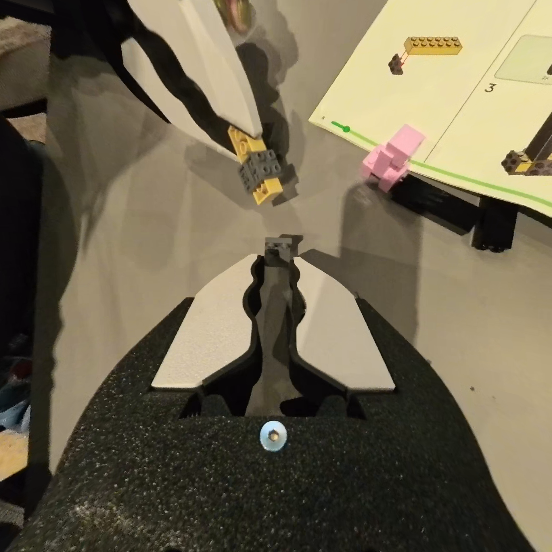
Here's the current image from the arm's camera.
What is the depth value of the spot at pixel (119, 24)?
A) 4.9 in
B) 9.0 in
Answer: A)
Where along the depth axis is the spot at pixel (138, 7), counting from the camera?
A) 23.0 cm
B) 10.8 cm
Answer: B)
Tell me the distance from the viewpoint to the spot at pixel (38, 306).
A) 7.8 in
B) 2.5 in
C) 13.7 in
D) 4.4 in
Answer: A)
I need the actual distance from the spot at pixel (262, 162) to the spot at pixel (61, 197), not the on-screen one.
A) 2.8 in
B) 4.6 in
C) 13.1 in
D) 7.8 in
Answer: D)
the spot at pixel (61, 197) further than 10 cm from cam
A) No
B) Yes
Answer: B)
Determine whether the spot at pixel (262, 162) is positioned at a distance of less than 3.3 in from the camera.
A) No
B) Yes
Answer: A)
